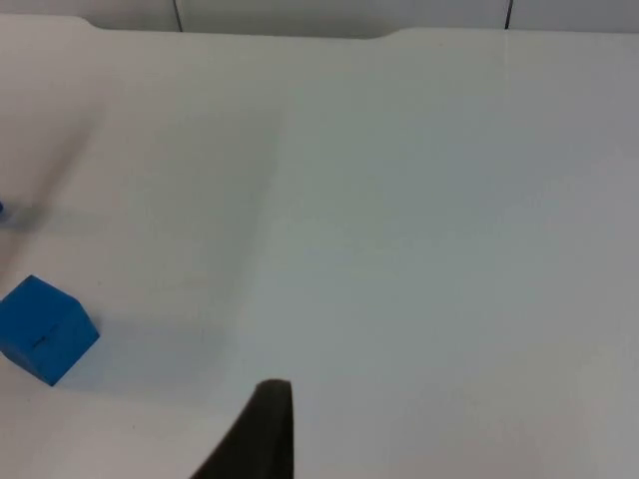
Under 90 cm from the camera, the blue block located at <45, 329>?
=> Yep.
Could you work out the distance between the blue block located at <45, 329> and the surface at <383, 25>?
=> 53.7 cm.
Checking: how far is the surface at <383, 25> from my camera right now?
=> 74.7 cm.
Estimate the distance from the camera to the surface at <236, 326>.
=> 47.0 cm.
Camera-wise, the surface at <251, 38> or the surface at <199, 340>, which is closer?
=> The surface at <199, 340>.
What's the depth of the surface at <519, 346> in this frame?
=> 44.5 cm.
